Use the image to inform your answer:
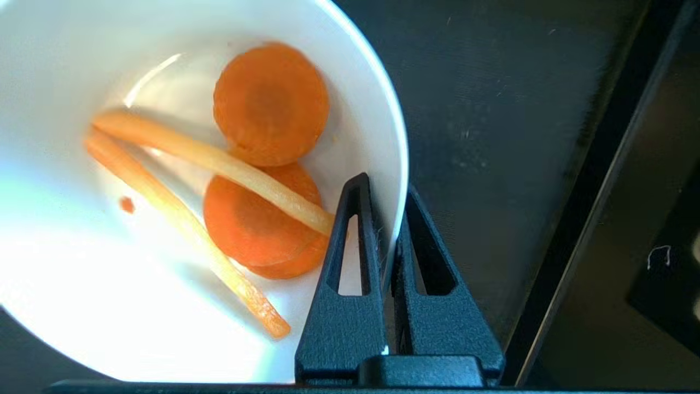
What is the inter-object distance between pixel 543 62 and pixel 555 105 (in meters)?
0.017

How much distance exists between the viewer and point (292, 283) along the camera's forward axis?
14.4 cm

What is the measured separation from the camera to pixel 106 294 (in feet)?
0.409

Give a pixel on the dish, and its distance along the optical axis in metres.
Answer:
(153, 273), 0.137 metres

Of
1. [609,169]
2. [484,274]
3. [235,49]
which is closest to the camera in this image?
[235,49]

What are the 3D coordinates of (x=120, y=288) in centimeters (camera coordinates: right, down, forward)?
(-8.5, 3.2, 12.8)

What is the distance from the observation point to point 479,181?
0.142 m

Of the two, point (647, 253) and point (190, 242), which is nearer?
point (190, 242)

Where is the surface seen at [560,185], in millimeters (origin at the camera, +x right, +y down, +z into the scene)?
(87, -6, 147)

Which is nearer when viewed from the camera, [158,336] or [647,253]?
[158,336]

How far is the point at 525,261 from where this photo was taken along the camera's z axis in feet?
0.521

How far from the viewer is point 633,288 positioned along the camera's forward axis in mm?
177

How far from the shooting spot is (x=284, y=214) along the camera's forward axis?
0.132 m

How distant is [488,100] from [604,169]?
0.055m

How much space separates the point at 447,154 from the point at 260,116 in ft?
0.232

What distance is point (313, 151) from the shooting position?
130 mm

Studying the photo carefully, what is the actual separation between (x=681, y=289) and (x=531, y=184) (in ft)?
0.381

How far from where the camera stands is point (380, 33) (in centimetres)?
11.7
